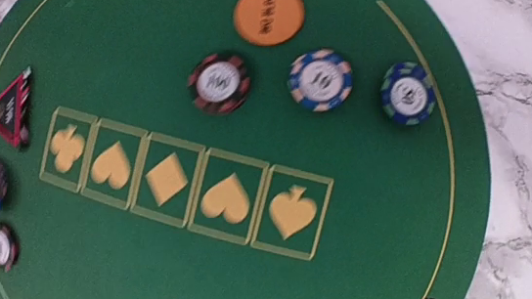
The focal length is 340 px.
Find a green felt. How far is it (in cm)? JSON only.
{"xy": [113, 47], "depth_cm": 22.6}
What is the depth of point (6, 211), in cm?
21.4
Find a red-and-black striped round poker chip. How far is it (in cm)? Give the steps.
Position in the image: (220, 81)
Endpoints: (191, 94), (246, 74)
Apparent size = sqrt((246 - 191)**2 + (94 - 74)**2) = 59 px
Actual size ~ 4.0 cm
Depth = focal length * actual size / apparent size = 340 * 4.0 / 59 = 23.1 cm
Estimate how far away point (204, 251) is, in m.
0.222
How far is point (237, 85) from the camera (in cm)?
21.8
